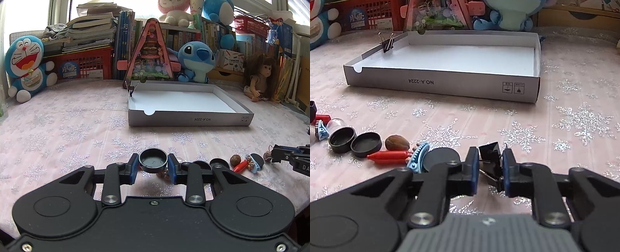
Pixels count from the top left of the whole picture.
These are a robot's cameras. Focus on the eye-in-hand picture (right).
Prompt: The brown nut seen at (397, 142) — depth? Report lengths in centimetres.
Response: about 21.0 centimeters

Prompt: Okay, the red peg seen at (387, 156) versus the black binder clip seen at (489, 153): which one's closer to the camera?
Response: the black binder clip

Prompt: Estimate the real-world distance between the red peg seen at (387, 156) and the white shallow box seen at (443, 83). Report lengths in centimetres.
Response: about 12.9 centimeters

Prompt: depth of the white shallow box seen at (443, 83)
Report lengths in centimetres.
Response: about 29.0 centimeters

